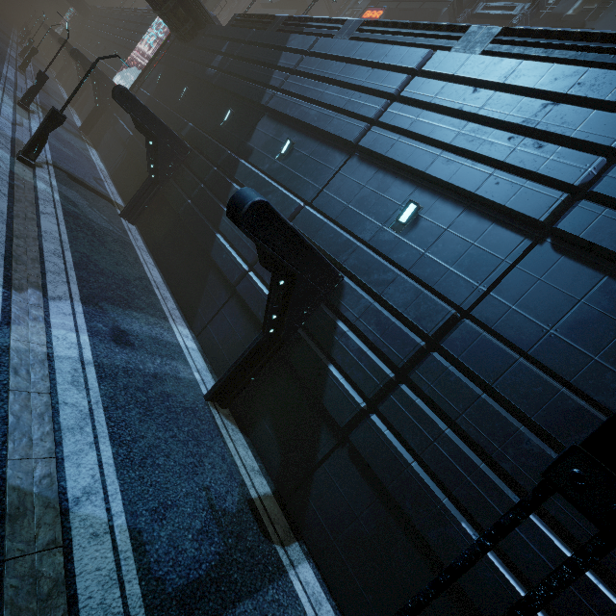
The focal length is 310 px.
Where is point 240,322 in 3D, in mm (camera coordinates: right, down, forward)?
(-2188, 481, 9930)

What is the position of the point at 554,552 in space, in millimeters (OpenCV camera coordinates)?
(3710, 3681, 4629)

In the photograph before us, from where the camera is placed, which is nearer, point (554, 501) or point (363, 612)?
point (554, 501)

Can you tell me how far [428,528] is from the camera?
5500 mm

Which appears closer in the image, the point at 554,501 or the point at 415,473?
the point at 554,501

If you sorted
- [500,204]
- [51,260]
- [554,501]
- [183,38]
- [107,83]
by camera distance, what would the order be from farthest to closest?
[107,83]
[183,38]
[51,260]
[500,204]
[554,501]

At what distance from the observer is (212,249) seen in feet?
38.3

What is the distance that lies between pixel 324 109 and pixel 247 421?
10.8 meters

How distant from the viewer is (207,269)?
11.8 metres

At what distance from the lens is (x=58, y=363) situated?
5945mm

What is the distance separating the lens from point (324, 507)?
6727 millimetres

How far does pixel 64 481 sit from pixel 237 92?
656 inches

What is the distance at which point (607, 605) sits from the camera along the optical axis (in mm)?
4219

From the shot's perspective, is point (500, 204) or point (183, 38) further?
point (183, 38)

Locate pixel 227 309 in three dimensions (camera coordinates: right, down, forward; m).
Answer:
(-2.73, 0.05, 10.45)

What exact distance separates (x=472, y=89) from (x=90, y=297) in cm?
1159

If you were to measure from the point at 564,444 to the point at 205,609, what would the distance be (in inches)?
236

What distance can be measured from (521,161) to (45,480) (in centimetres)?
1039

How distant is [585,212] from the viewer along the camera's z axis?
19.3 ft

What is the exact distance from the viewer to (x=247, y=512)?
630cm

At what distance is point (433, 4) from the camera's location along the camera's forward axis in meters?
24.6

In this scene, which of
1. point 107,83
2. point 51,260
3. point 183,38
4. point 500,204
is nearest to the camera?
point 500,204

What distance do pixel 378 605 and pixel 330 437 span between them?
299 centimetres
